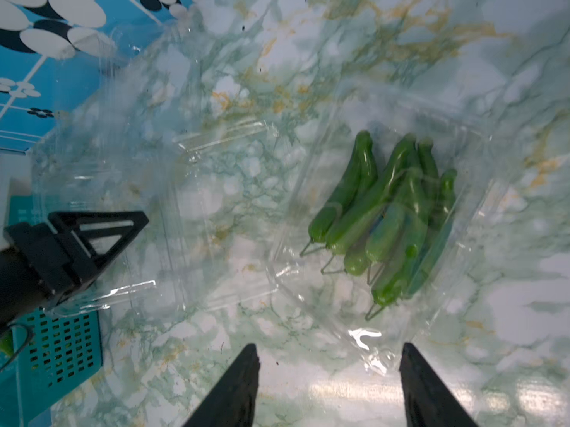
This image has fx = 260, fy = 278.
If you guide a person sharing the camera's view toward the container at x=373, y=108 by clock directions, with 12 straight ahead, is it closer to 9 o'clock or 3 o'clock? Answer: 3 o'clock
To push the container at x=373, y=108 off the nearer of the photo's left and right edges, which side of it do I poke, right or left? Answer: left
